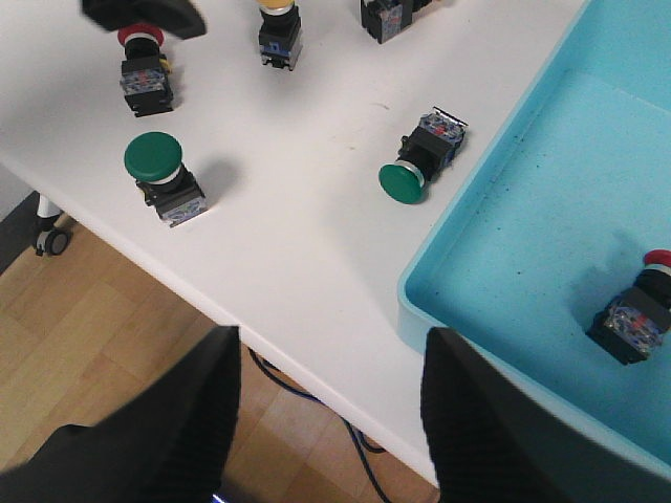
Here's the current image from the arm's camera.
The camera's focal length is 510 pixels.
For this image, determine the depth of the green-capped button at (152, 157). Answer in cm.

34.1 centimeters

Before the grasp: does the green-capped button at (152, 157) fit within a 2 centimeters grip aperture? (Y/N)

N

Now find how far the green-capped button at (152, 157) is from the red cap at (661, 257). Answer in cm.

34.9 centimeters

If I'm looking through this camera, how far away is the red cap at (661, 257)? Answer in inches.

14.0 inches

